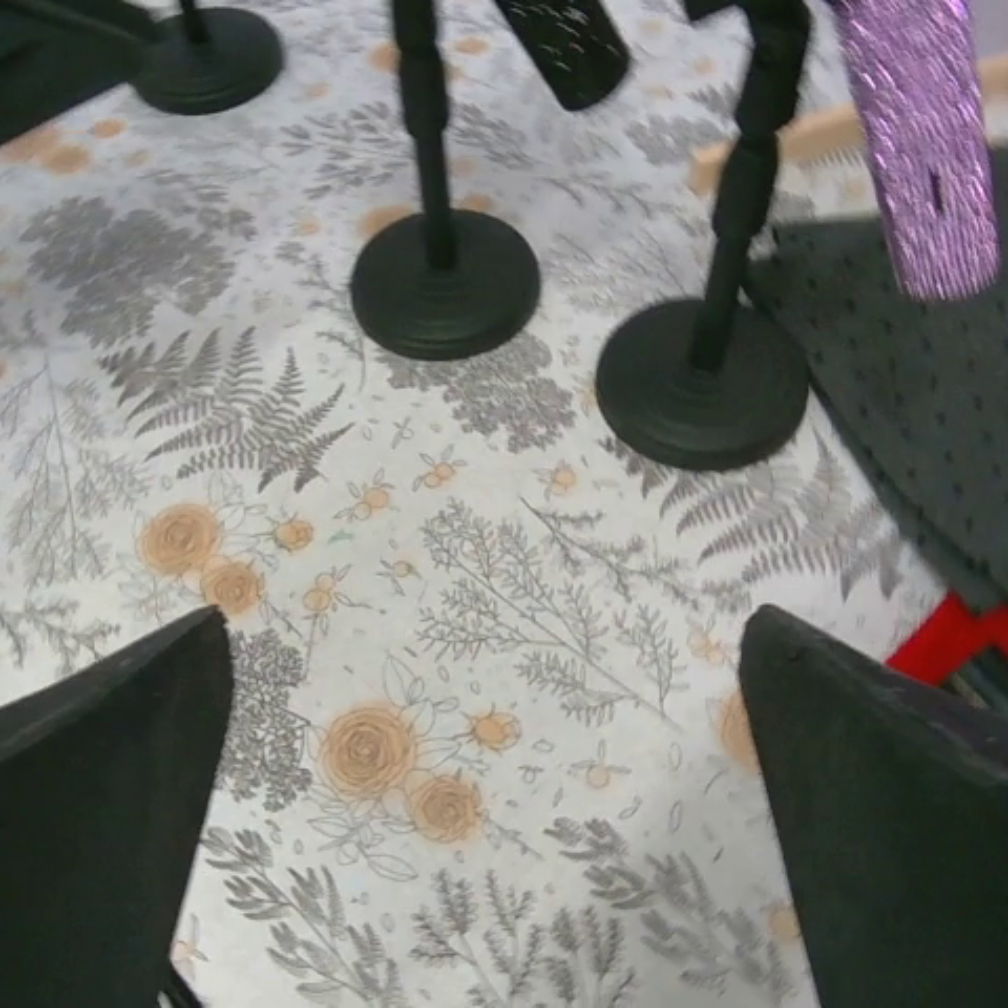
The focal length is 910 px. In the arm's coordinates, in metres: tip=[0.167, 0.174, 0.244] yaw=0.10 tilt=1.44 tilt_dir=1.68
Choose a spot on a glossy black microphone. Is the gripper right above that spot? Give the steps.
Glossy black microphone: at (576, 51)
Going straight down, the gripper lands at: (529, 890)
Offset right in the picture ≈ 0.031 m
Offset up in the picture ≈ 0.319 m
Picture right, in the arm's axes = (cos(yaw), sin(yaw)) = (cos(0.10), sin(0.10)) = (0.995, 0.100)
Picture up, in the arm's axes = (-sin(yaw), cos(yaw)) = (-0.100, 0.995)
Move = offset right × picture right + offset up × picture up = 0.031 × (0.995, 0.100) + 0.319 × (-0.100, 0.995) = (-0.001, 0.321) m
New position = tip + move = (0.167, 0.174) + (-0.001, 0.321) = (0.166, 0.495) m
Distance to move = √((-0.001)² + 0.321²) = 0.321 m
Lined up (within 0.02 m)? 0.321 ≥ 0.02, so no
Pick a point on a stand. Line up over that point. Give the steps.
Stand: at (446, 278)
Going straight down, the gripper lands at: (529, 890)
Offset right in the picture ≈ -0.039 m
Offset up in the picture ≈ 0.318 m
Picture right, in the arm's axes = (cos(yaw), sin(yaw)) = (cos(0.10), sin(0.10)) = (0.995, 0.100)
Picture up, in the arm's axes = (-sin(yaw), cos(yaw)) = (-0.100, 0.995)
Move = offset right × picture right + offset up × picture up = -0.039 × (0.995, 0.100) + 0.318 × (-0.100, 0.995) = (-0.071, 0.313) m
New position = tip + move = (0.167, 0.174) + (-0.071, 0.313) = (0.096, 0.487) m
Distance to move = √((-0.071)² + 0.313²) = 0.321 m
Lined up to begin with (within 0.02 m)? 0.321 ≥ 0.02, so no
